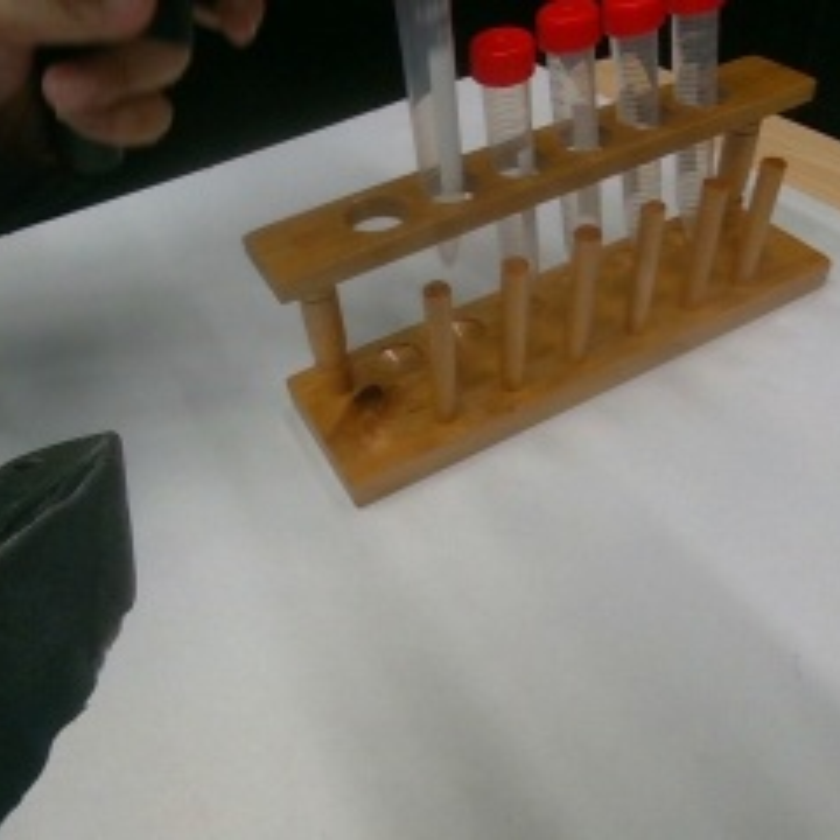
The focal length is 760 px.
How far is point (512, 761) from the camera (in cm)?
21.5
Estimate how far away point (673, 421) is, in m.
0.300
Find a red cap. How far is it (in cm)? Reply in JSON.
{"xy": [502, 47], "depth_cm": 24.3}
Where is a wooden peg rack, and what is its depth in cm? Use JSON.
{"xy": [414, 397], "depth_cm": 30.1}
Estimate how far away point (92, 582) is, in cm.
7.8
